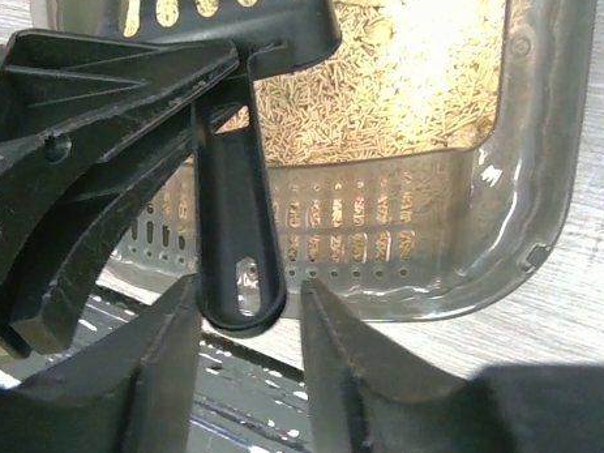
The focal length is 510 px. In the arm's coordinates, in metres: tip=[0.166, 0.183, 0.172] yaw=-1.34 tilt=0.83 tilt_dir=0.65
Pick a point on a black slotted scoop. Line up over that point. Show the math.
Black slotted scoop: pixel (286, 31)
Going straight down, the gripper lands at: (250, 288)
Gap right in the image ≈ -0.011 m, ignoring height (the point only appears right of the landing spot because of the viewpoint)
Gap up in the image ≈ 0.085 m
Image right, in the arm's axes = (cos(yaw), sin(yaw)) = (cos(-1.34), sin(-1.34)) = (0.229, -0.973)
Image up, in the arm's axes = (-sin(yaw), cos(yaw)) = (0.973, 0.229)
Move = gap right × image right + gap up × image up = -0.011 × (0.229, -0.973) + 0.085 × (0.973, 0.229) = (0.080, 0.030) m
Target = tip + move = (0.166, 0.183) + (0.080, 0.030) = (0.246, 0.213) m
Distance to move = √(0.080² + 0.030²) = 0.085 m
Lined up before the move (within 0.02 m)? 0.085 ≥ 0.02, so no
